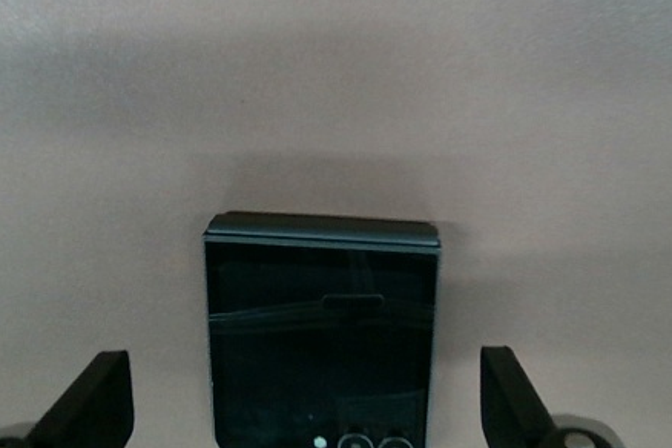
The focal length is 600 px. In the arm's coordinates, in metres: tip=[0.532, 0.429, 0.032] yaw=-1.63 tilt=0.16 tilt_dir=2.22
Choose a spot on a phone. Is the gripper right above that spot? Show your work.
Phone: at (319, 342)
Where the gripper would land: (315, 329)
Error right in the image ≈ 0.001 m
Error up in the image ≈ -0.005 m
Image right, in the arm's axes = (cos(yaw), sin(yaw)) = (cos(-1.63), sin(-1.63)) = (-0.059, -0.998)
Image up, in the arm's axes = (-sin(yaw), cos(yaw)) = (0.998, -0.059)
Move = error right × image right + error up × image up = 0.001 × (-0.059, -0.998) + (-0.005) × (0.998, -0.059) = (-0.005, -0.001) m
New position = tip + move = (0.532, 0.429) + (-0.005, -0.001) = (0.527, 0.428) m
Distance to move = √((-0.005)² + (-0.001)²) = 0.005 m
Lined up (within 0.02 m)? 0.005 < 0.02, so yes
